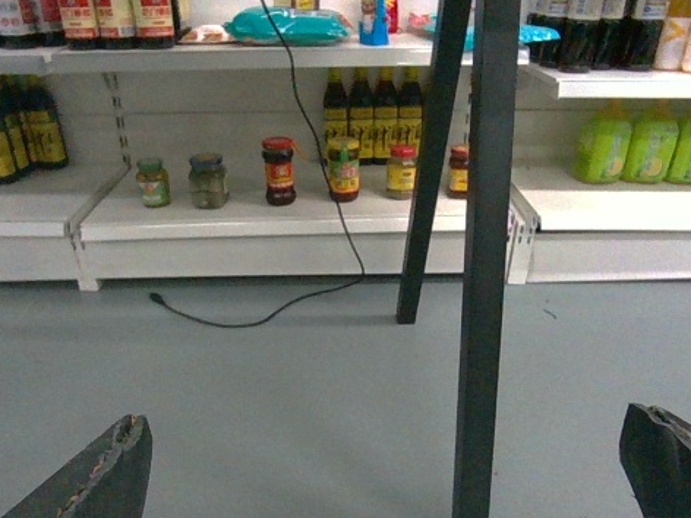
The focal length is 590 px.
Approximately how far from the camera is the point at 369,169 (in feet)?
4.870

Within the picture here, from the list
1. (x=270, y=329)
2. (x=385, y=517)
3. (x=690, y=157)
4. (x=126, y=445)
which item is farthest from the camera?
(x=690, y=157)

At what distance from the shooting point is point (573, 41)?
1206mm

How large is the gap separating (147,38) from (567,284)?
1.004 m

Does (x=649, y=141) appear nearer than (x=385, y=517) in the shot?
No

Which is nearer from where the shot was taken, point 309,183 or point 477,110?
point 477,110

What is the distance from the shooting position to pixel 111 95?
1.453 m

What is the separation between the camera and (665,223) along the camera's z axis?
4.013 feet

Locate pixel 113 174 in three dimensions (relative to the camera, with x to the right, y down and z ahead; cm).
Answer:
(-57.2, -20.7, 145.1)

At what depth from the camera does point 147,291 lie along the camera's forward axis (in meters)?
1.276

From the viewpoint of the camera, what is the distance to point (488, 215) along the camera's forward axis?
1.935 ft

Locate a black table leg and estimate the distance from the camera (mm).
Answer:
[485, 271], 604 mm

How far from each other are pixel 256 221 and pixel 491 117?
70.5cm

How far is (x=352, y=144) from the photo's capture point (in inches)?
48.47

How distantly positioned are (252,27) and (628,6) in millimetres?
751

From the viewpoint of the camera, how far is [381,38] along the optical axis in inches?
45.54

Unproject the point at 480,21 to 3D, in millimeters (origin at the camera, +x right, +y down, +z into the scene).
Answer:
(124, -218, 558)
